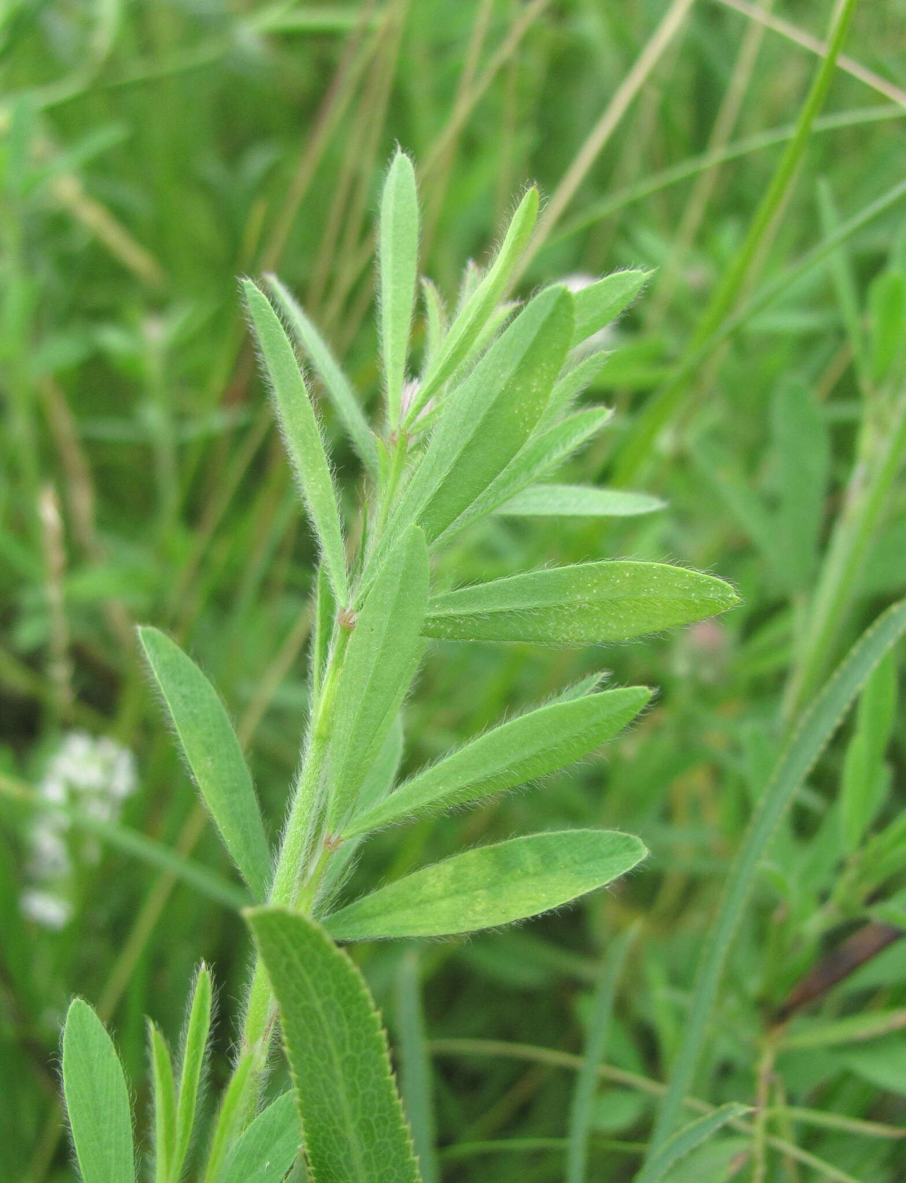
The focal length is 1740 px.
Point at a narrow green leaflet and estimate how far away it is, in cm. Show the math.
Pixel: (299, 433)
Edge pixels: (250, 279), (344, 603)
Span in pixels = √((344 - 250)² + (603 - 279)²) = 337 px
Real span ≈ 1.7 cm
Depth = focal length · real span / span in pixels = 1740 · 1.7 / 337 = 8.8 cm
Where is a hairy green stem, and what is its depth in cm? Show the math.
Pixel: (292, 869)
Edge pixels: (242, 1117), (342, 627)
Span in pixels = √((342 - 242)² + (1117 - 627)²) = 500 px
Real span ≈ 2.5 cm
Depth = focal length · real span / span in pixels = 1740 · 2.5 / 500 = 8.7 cm
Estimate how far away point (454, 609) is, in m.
0.089
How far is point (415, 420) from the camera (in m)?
0.092
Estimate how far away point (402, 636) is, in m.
0.084
